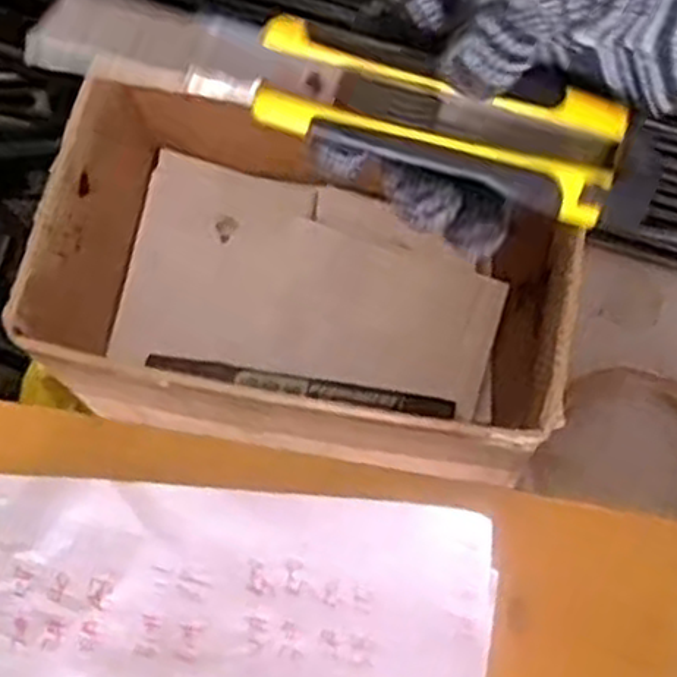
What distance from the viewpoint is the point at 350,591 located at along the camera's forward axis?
0.340 meters

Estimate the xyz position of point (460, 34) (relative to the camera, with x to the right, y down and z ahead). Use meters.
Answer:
(0.035, -0.087, 0.285)

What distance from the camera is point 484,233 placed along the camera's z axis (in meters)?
0.323

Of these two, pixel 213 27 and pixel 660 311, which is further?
pixel 660 311

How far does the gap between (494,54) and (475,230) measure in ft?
0.196

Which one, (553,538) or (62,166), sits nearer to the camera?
(553,538)

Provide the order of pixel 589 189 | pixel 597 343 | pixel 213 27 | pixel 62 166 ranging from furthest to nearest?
pixel 597 343
pixel 62 166
pixel 589 189
pixel 213 27

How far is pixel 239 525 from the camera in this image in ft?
1.123

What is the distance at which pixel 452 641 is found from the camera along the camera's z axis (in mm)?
336

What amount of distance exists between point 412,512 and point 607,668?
0.295 ft

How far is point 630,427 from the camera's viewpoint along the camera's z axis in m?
0.449

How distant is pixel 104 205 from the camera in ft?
1.385

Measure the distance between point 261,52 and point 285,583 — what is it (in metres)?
0.174

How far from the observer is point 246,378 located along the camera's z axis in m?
0.449

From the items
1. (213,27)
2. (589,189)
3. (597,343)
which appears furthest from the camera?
(597,343)

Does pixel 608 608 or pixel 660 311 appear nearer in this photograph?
pixel 608 608

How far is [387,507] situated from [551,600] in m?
0.069

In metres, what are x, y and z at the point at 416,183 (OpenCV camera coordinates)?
(0.025, -0.049, 0.315)

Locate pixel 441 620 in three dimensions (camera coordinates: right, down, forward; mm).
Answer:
(36, 98, 337)

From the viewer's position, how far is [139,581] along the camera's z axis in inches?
13.26

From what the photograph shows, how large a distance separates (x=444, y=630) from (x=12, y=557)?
15.0cm

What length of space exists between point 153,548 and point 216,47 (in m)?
0.165

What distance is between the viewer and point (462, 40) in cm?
28.5
